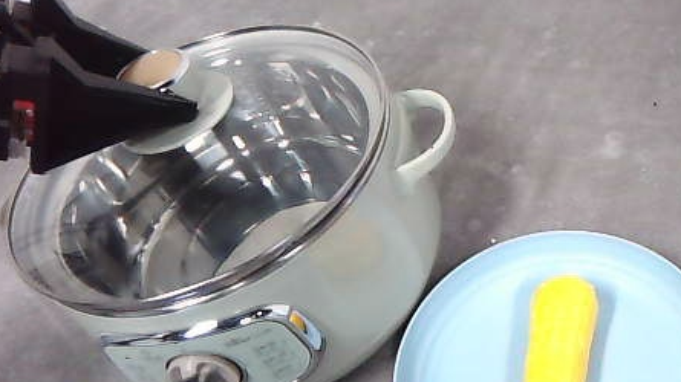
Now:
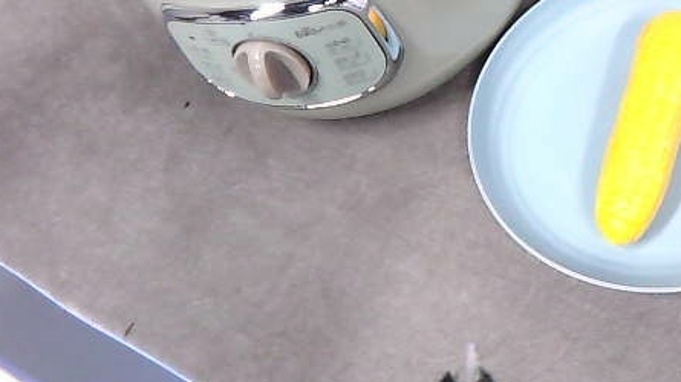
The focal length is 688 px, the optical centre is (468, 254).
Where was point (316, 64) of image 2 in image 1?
[245, 367]
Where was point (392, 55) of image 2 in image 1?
[315, 346]
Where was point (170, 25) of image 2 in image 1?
[107, 349]
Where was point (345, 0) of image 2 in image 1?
[269, 312]
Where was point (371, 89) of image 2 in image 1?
[298, 379]
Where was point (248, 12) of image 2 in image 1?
[181, 333]
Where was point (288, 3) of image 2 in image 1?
[217, 321]
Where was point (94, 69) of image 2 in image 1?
[29, 381]
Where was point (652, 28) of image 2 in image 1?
[541, 293]
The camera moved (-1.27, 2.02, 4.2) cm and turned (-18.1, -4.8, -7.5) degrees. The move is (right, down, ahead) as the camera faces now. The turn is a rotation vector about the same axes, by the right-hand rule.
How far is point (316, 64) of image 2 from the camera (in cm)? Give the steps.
Match in image 1: (245, 367)
Lens distortion: small
Corrected for the turn = (245, 367) rotated by (18.1, 4.8, 7.5) degrees = (308, 122)
Parallax in y = 122 − 64 = 58 px
Pixels from centre = 122 − 254 = -132 px
Depth = (focal length × move down − pixels from centre × move ahead) / parallax = (688 × 2.02 − (-132) × 4.2) / 58 = (1389.76 − (-554.4)) / 58 = 1944.16 / 58 = 33.5 cm
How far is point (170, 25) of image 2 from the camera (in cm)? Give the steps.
Match in image 1: (107, 349)
Lens distortion: small
Corrected for the turn = (107, 349) rotated by (18.1, 4.8, 7.5) degrees = (178, 87)
Parallax in y = 87 − 25 = 62 px
Pixels from centre = 87 − 254 = -167 px
Depth = (focal length × move down − pixels from centre × move ahead) / parallax = (688 × 2.02 − (-167) × 4.2) / 62 = (1389.76 − (-701.4)) / 62 = 2091.16 / 62 = 33.7 cm
